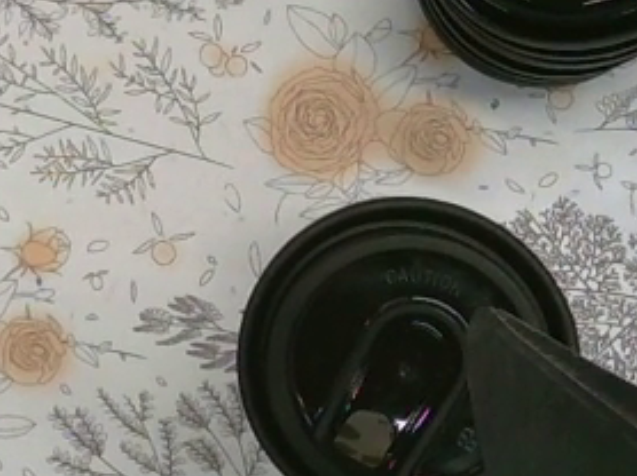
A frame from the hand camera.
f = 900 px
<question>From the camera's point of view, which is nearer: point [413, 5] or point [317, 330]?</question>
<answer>point [317, 330]</answer>
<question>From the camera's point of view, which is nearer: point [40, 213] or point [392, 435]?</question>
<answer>point [392, 435]</answer>
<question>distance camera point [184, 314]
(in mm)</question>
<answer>340 mm</answer>
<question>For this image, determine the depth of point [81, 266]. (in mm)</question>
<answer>340 mm</answer>
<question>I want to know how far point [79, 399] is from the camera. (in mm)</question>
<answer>341 mm</answer>
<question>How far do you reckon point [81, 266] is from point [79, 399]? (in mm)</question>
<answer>51 mm</answer>
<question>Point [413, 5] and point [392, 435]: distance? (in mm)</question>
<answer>171 mm</answer>
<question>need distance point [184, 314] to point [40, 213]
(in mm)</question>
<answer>68 mm</answer>
